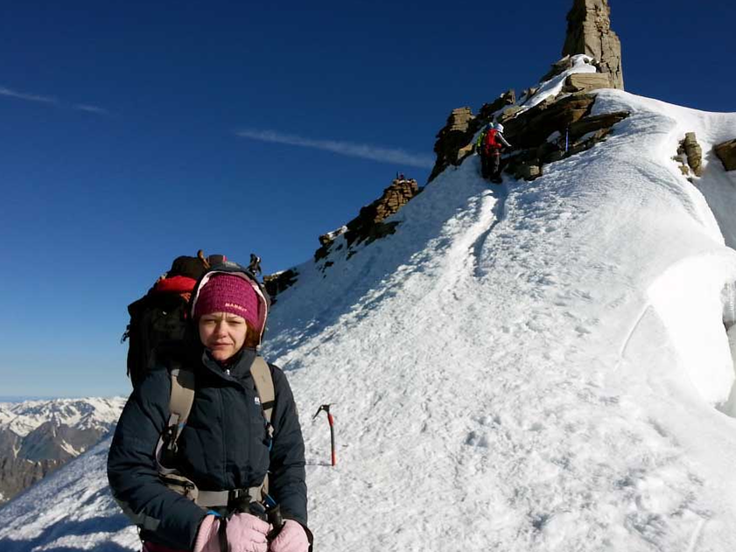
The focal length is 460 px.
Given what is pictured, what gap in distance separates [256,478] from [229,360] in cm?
85

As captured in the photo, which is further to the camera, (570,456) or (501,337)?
(501,337)

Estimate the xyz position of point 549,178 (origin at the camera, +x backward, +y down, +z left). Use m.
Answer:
(-19.99, -4.31, -7.95)

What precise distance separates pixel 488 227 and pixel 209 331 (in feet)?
54.8

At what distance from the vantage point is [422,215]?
24051mm

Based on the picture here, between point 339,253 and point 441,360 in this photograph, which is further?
point 339,253

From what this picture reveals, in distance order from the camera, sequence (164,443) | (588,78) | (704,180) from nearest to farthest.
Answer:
(164,443) < (704,180) < (588,78)

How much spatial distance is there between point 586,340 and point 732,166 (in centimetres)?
1243

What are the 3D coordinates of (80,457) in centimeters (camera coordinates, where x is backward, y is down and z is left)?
(-1447, 575, 912)

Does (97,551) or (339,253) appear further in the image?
(339,253)

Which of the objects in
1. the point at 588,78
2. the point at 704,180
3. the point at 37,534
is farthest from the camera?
the point at 588,78

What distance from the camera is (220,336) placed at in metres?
3.27

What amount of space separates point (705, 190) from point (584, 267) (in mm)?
7867

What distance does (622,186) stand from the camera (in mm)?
16064

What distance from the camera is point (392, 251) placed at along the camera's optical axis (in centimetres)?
2179

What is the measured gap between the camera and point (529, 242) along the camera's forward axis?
15.6 m

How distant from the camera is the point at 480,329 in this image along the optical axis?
38.7 ft

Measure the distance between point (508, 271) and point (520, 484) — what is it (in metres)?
8.52

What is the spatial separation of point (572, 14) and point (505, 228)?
47.0 metres

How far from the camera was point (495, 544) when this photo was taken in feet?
19.2

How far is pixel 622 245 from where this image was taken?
512 inches

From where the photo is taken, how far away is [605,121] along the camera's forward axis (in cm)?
2207

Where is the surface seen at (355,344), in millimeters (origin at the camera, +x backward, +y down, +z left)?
(-13846, 2070, 381)
